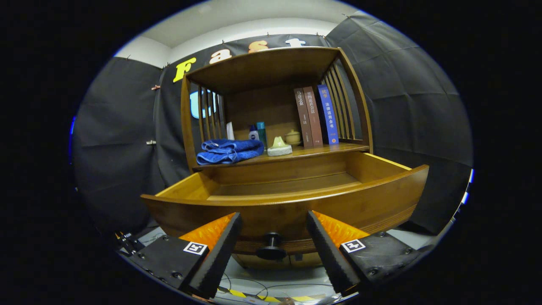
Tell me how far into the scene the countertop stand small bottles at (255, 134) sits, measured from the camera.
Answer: 64.1 cm
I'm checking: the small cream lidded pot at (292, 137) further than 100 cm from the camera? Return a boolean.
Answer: false
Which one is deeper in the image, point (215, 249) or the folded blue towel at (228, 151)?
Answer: the folded blue towel at (228, 151)
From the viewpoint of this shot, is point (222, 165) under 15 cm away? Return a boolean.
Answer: false
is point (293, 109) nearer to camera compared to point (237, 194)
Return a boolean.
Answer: false
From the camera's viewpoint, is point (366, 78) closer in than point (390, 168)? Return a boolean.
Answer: false
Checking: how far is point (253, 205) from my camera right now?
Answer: 14.3 cm
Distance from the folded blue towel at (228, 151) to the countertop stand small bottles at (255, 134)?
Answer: 27.5 cm
